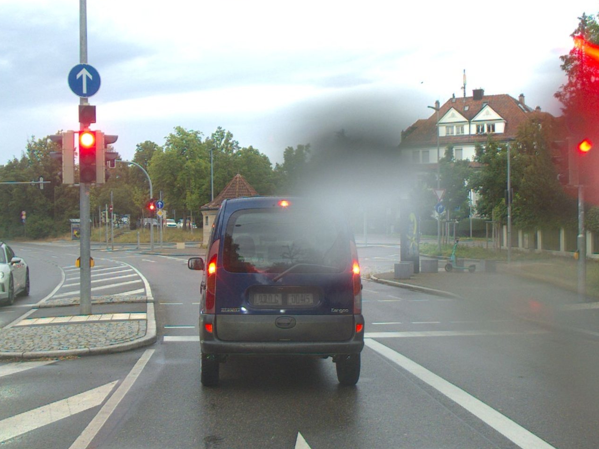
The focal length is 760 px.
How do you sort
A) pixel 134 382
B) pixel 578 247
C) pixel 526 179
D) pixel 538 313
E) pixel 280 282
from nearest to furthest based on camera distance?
1. pixel 280 282
2. pixel 134 382
3. pixel 538 313
4. pixel 578 247
5. pixel 526 179

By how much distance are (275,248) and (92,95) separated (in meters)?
7.83

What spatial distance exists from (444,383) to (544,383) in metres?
1.01

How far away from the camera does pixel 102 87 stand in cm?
1377

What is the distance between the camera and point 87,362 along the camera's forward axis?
29.5 ft

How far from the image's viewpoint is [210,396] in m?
7.01

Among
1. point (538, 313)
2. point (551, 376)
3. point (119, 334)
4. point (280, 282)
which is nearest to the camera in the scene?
point (280, 282)

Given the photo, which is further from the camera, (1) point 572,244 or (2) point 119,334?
(1) point 572,244

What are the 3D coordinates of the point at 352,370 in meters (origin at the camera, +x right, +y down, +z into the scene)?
(0.50, 1.34, 7.29)

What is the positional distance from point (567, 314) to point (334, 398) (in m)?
7.73

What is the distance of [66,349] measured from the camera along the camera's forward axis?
367 inches

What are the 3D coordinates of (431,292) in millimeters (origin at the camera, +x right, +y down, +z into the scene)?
(3323, 1629, 19191)

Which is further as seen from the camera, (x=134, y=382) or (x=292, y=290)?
(x=134, y=382)

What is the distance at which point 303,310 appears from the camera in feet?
23.3

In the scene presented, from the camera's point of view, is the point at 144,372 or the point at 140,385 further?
the point at 144,372

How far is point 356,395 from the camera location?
284 inches

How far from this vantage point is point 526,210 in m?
46.8

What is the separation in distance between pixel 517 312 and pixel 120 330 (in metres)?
7.50

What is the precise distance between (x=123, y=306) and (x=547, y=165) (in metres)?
32.6

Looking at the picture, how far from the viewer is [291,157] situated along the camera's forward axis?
7813 centimetres

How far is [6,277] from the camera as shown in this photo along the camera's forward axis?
16658mm

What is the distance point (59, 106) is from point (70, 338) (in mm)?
5006

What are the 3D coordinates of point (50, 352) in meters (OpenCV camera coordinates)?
(-3.08, 1.51, 9.27)
